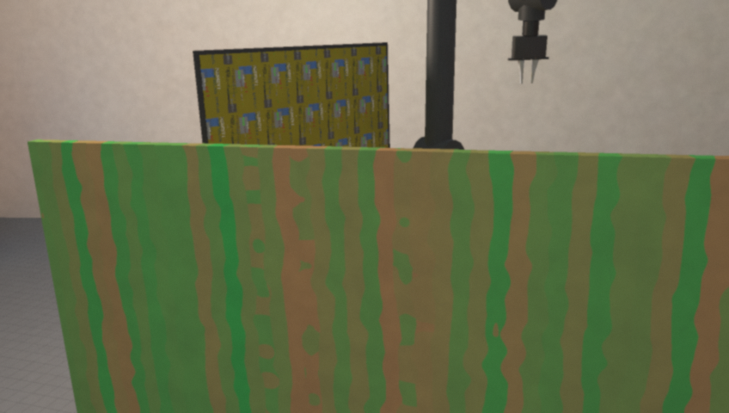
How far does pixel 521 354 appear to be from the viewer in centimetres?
79.7

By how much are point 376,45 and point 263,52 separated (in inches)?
15.10

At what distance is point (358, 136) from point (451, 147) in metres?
0.241

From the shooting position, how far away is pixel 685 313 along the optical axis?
0.718 meters

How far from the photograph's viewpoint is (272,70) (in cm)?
130.8

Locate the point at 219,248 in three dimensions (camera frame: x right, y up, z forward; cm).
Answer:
(-21.6, -6.2, 90.0)

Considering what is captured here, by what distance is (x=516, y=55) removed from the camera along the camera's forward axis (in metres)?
1.722

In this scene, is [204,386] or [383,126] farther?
[383,126]

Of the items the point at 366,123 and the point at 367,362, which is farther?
the point at 366,123

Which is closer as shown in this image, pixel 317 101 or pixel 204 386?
pixel 204 386

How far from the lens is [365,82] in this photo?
154.8 centimetres

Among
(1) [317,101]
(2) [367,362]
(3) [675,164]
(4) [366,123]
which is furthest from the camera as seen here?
(4) [366,123]

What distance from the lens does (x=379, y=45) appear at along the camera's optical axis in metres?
1.569

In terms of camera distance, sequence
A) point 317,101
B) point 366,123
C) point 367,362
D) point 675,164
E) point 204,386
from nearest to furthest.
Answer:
point 675,164 → point 367,362 → point 204,386 → point 317,101 → point 366,123

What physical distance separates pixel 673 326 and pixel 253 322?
0.574 meters

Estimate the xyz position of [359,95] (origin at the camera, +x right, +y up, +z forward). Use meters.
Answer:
(-0.012, 0.281, 1.538)

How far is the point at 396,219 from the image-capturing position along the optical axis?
0.800 m

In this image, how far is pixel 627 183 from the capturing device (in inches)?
27.53

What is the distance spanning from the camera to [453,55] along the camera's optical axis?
149.5cm

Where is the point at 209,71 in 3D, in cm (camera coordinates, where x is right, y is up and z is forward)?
(-30.4, 26.4, 118.6)

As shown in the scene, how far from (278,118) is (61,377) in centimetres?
150.7

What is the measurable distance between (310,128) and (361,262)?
655 mm

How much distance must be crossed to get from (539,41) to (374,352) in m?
1.185
